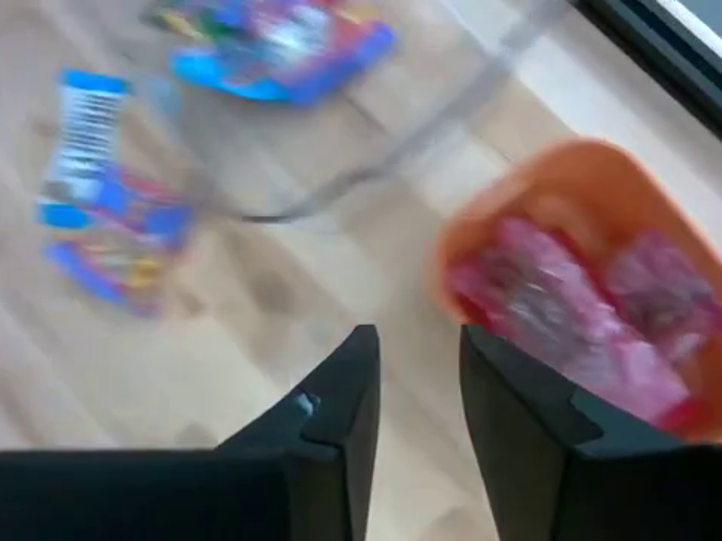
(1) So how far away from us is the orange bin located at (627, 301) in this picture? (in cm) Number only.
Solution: 22.5
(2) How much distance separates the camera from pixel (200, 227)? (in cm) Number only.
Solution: 28.9
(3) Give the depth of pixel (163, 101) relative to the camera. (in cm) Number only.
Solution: 29.9
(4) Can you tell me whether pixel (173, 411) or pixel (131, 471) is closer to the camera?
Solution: pixel (131, 471)
